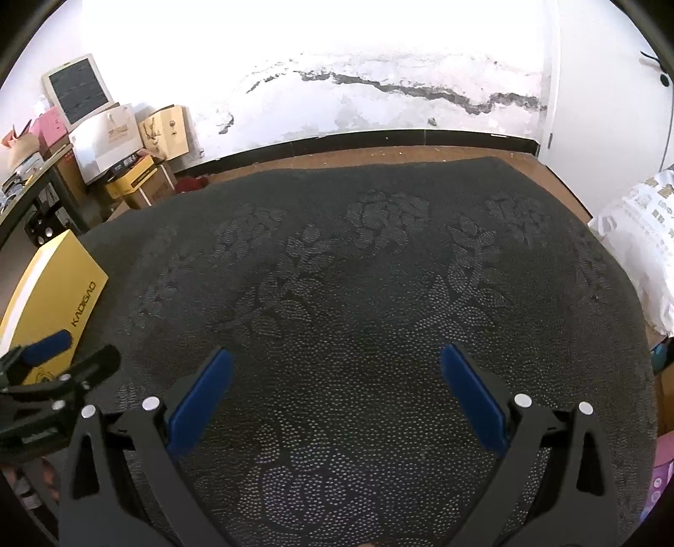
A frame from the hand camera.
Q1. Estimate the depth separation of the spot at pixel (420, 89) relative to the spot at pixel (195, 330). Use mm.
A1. about 878 millimetres

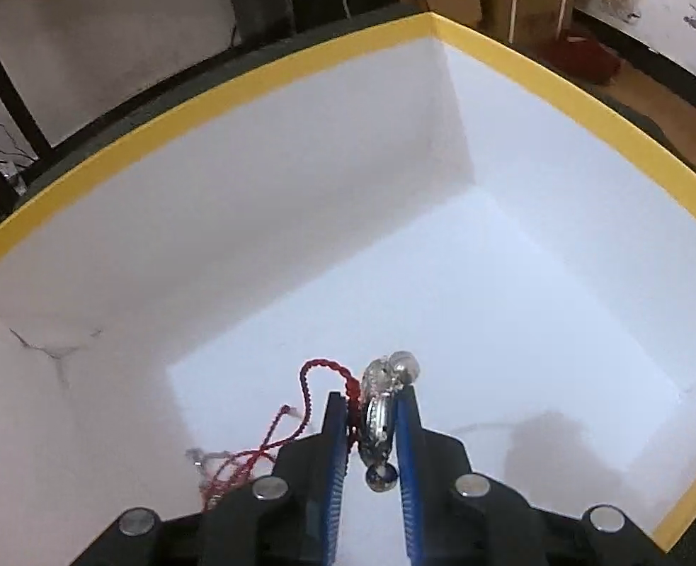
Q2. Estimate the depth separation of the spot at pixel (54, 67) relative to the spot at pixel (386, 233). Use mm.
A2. about 624 millimetres

